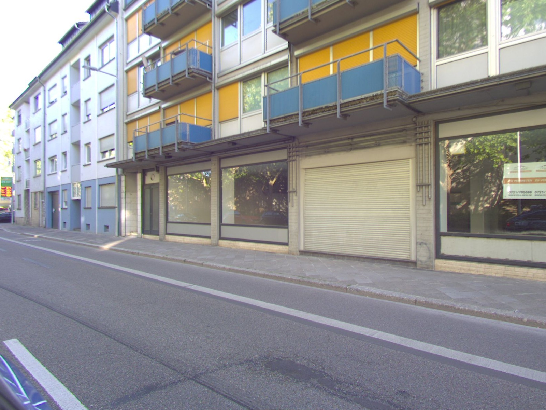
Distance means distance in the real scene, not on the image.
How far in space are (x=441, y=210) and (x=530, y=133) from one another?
235 centimetres

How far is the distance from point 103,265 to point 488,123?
1045 cm

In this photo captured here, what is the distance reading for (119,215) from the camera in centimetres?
1906

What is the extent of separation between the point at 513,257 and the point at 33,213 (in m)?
36.9

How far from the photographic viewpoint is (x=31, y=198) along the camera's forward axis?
32.8 metres

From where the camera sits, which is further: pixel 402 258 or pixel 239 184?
pixel 239 184

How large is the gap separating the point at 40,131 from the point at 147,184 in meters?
20.6

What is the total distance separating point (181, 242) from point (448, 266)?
1087 centimetres

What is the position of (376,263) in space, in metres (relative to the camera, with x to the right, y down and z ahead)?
(2.66, 1.45, 8.69)

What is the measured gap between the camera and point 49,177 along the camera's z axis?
93.4 ft

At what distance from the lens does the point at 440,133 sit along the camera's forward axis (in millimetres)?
7665

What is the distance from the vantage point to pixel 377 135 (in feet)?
28.6

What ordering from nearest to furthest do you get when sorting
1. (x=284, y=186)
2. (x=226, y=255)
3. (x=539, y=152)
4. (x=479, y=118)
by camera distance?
(x=479, y=118) → (x=226, y=255) → (x=539, y=152) → (x=284, y=186)

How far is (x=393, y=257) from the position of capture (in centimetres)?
841

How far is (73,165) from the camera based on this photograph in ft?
82.7

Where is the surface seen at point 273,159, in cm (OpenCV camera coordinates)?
(3, -146, 1125)

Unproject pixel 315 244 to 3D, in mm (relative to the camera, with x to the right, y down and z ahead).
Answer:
(1249, 1119, 10054)

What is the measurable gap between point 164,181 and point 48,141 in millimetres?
19341

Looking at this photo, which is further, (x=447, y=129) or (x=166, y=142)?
(x=166, y=142)

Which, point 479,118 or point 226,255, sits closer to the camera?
point 479,118

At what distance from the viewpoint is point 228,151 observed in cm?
1245

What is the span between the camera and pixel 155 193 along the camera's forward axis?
16.6 m

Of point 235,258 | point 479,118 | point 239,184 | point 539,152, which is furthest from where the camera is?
point 239,184
